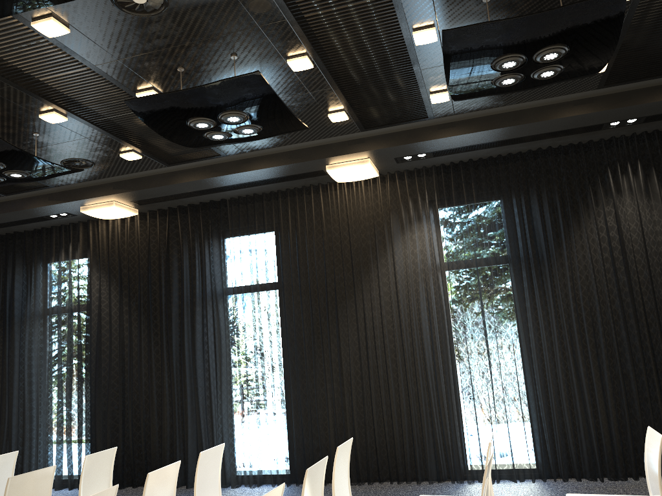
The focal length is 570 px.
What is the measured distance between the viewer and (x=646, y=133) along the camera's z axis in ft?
19.6

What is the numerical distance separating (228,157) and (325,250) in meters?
1.53

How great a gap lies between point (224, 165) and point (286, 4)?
9.89ft

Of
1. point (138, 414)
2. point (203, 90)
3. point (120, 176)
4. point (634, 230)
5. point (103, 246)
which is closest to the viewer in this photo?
point (203, 90)

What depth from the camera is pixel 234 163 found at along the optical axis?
6.44m

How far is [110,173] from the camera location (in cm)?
654

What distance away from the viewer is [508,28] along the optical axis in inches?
137

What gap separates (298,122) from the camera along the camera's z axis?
456cm

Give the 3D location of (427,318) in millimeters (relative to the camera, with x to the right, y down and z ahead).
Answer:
(1081, 792, 6412)

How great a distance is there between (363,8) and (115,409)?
5.80 m

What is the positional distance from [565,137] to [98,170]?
5120 millimetres

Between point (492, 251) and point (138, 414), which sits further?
point (138, 414)

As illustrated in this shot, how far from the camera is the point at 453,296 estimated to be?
20.9 ft

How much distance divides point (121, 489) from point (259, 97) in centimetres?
548

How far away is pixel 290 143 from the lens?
239 inches

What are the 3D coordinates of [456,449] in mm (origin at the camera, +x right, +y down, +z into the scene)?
(1305, 2101, 5982)

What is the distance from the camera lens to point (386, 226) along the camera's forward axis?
6.62 meters

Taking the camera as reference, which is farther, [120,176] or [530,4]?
[120,176]

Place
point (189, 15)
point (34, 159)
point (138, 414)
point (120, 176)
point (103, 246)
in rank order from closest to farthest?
1. point (189, 15)
2. point (34, 159)
3. point (120, 176)
4. point (138, 414)
5. point (103, 246)

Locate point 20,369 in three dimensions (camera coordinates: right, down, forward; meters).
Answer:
(-4.15, 1.62, 7.65)

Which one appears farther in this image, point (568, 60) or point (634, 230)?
point (634, 230)

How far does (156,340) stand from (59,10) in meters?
4.61

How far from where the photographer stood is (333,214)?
6.85 metres
